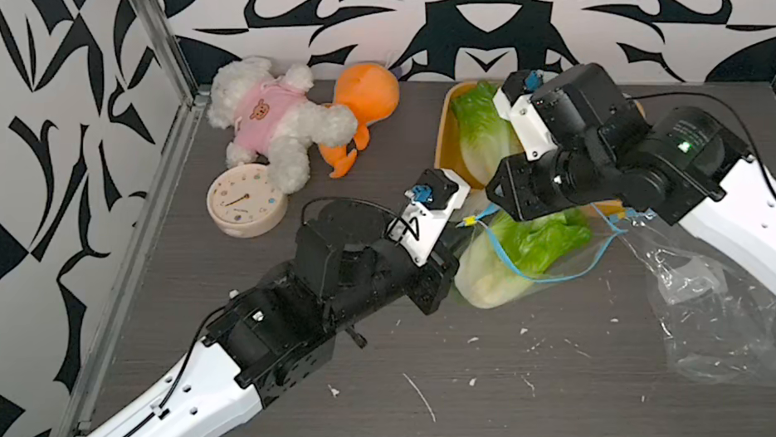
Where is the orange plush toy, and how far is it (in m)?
(370, 91), 1.119 m
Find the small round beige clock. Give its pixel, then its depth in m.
(243, 201), 1.020 m
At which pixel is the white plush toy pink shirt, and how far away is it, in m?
(270, 116), 1.068 m
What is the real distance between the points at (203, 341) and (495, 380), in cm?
48.1
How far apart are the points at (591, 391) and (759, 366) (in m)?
0.232
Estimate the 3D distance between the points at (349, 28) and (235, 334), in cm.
75.3
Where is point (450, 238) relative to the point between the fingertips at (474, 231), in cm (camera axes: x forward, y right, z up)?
-6.4, -2.6, 0.1
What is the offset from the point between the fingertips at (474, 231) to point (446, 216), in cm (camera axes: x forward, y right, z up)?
-10.2, -2.9, 2.7
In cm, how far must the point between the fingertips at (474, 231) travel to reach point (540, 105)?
21.6
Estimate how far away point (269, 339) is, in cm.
50.4
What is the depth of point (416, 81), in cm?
126.3
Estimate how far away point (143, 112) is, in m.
1.108
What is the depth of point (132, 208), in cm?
108.1
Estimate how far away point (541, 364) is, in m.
0.889
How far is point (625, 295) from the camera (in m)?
0.955
